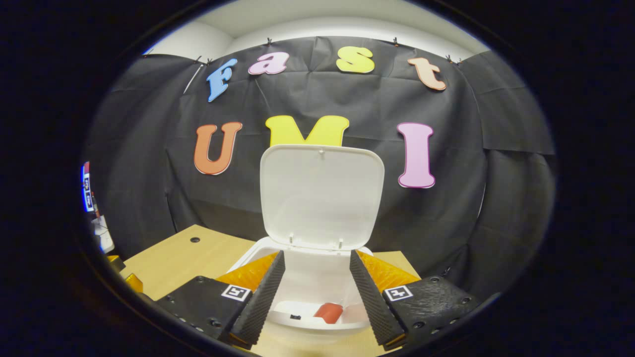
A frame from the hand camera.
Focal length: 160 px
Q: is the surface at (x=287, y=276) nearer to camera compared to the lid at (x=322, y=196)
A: nope
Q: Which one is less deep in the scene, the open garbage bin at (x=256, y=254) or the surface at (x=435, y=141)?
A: open garbage bin at (x=256, y=254)
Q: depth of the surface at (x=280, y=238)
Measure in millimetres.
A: 272
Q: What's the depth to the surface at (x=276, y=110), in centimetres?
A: 61.8
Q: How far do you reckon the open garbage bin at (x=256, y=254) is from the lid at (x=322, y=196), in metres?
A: 0.161
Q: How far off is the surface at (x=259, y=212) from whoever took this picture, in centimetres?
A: 67.6
